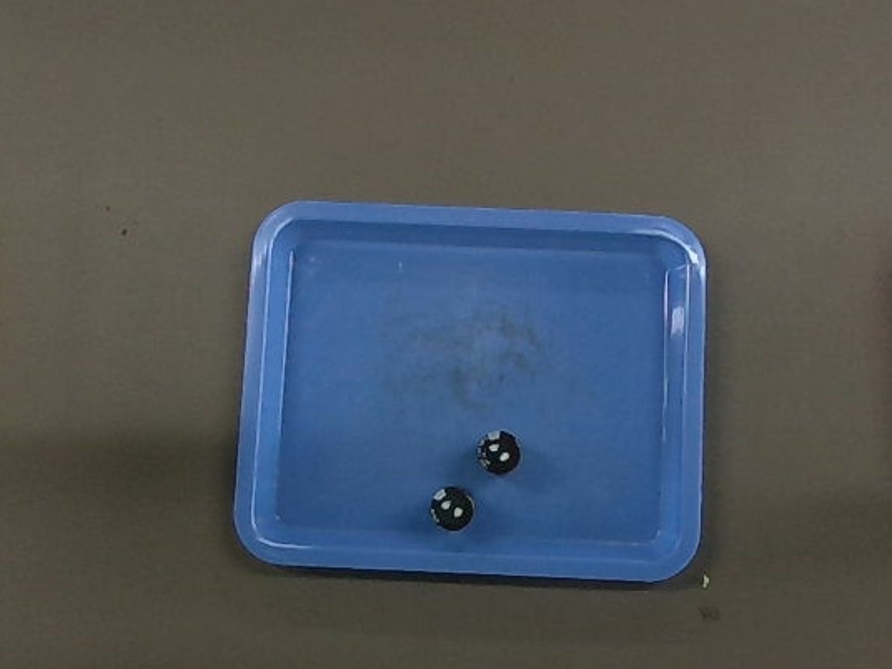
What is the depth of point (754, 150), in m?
0.88
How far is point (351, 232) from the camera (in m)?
0.85
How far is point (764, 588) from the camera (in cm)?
83.8
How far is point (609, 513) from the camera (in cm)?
84.2
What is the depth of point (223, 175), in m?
0.88
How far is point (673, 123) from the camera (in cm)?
87.7
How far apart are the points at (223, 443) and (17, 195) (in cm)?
24.9
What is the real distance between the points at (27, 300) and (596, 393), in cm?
43.2
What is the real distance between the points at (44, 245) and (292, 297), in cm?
19.3
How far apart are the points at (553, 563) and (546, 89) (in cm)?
35.9
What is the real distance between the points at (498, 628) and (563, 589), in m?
0.06
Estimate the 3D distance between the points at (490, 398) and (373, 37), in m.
0.29
